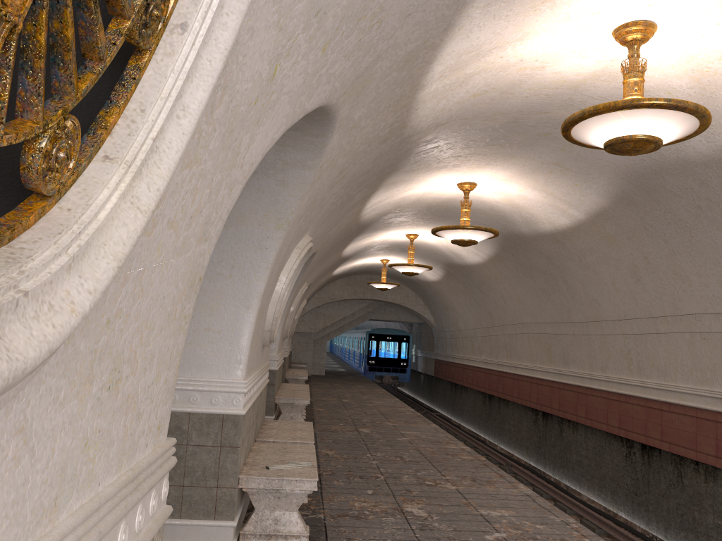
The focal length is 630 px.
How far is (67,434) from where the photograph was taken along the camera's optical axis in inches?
44.6

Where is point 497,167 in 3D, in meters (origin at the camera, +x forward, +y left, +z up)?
(8.45, -1.84, 1.40)

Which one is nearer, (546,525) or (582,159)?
(546,525)

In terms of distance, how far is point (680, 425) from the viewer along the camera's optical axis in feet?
27.8

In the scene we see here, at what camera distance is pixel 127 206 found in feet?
3.13

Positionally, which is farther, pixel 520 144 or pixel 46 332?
pixel 520 144

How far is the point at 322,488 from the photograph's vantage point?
6.61 metres

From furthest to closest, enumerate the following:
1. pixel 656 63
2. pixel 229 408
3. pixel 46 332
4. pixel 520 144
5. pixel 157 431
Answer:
pixel 520 144, pixel 656 63, pixel 229 408, pixel 157 431, pixel 46 332

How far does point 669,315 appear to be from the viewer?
8606 mm

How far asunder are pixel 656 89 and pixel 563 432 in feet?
28.1

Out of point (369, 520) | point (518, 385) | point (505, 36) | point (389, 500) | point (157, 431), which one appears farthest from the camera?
point (518, 385)

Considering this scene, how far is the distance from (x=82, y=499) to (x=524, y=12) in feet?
12.9

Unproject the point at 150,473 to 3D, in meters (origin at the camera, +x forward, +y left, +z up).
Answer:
(1.78, 0.60, -0.58)

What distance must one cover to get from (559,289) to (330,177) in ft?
25.7

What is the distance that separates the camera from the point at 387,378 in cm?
2843

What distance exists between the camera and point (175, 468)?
4669mm

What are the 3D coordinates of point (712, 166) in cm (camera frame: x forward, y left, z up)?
(624, -351, 104)

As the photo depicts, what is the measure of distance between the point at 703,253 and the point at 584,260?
9.18ft

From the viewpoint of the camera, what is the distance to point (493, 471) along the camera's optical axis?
8.05 metres

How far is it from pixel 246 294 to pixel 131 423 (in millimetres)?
3231

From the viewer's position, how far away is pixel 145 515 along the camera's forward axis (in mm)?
1817

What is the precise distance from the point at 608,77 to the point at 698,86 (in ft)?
2.38
